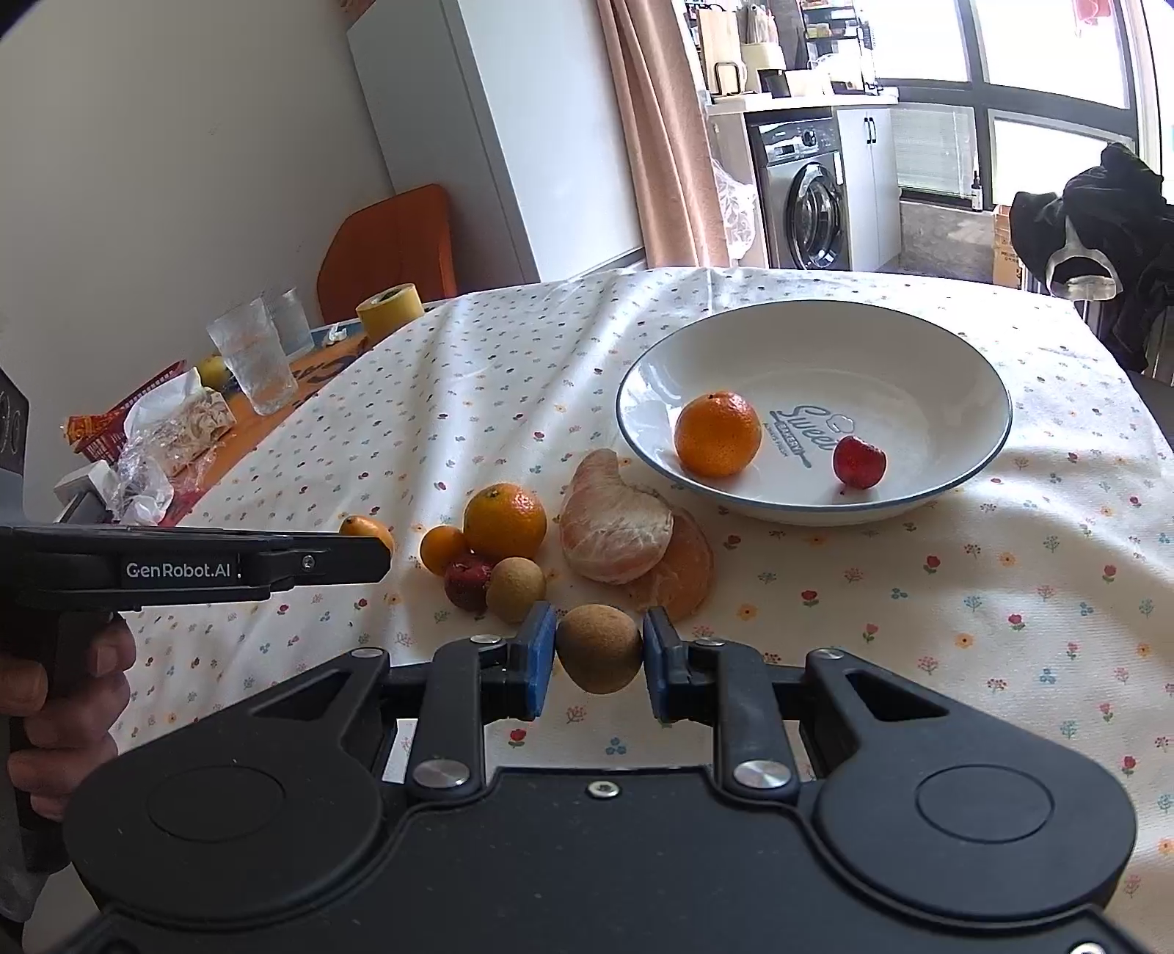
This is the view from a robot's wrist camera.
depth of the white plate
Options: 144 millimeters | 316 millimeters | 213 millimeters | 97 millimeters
316 millimeters
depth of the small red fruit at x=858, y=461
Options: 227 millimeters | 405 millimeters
227 millimeters
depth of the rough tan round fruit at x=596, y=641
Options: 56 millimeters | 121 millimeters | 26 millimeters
121 millimeters
